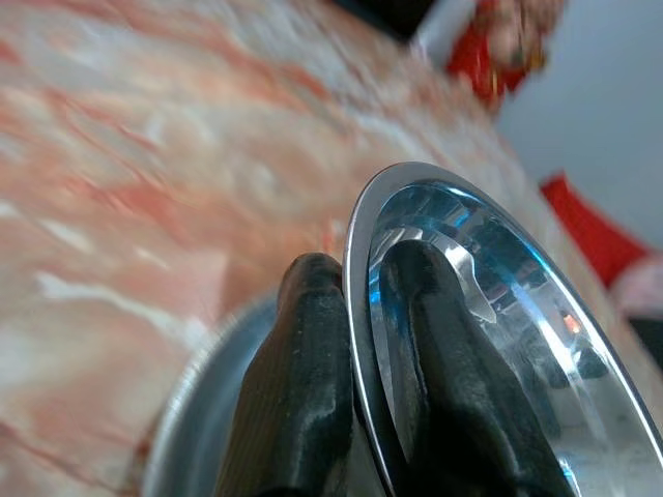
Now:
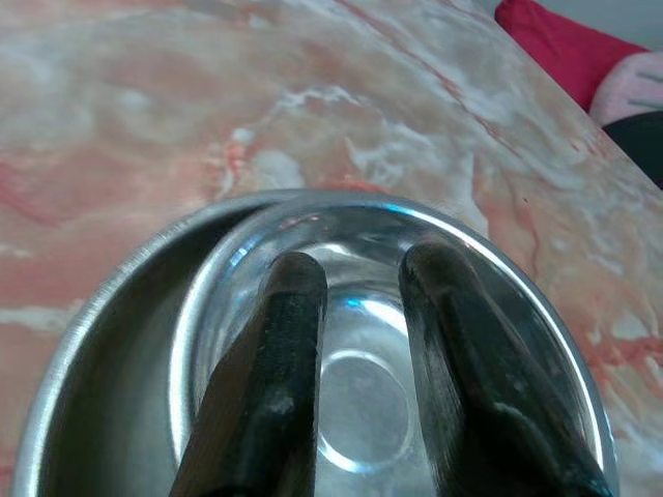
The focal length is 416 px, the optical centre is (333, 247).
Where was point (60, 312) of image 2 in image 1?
[179, 319]
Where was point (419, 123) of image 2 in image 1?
hidden
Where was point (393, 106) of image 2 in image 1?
hidden
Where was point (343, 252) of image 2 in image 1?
hidden
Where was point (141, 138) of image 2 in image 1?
[263, 204]
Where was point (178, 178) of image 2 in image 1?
[284, 245]
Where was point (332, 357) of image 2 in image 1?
hidden
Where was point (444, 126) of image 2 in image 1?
hidden
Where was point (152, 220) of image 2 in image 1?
[259, 271]
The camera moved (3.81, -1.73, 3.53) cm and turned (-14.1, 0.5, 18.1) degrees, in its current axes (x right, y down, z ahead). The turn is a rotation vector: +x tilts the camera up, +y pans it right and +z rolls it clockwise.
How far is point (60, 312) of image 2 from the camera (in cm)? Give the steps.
Same point in image 1: (179, 319)
Lens distortion: small
With the camera's turn undone = (179, 319) rotated by (14.1, -0.5, -18.1) degrees = (192, 261)
Parallax in x = 192 - 60 = 132 px
Pixels from centre = 192 - 333 = -141 px
Depth = (focal length * move right - pixels from centre * move ahead) / parallax = (416 * 3.81 - (-141) * 3.53) / 132 = (1584.96 - (-497.73)) / 132 = 2082.69 / 132 = 15.8 cm
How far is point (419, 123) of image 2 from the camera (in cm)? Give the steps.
Same point in image 1: hidden, so can't triangulate
Depth ≈ 31.9 cm
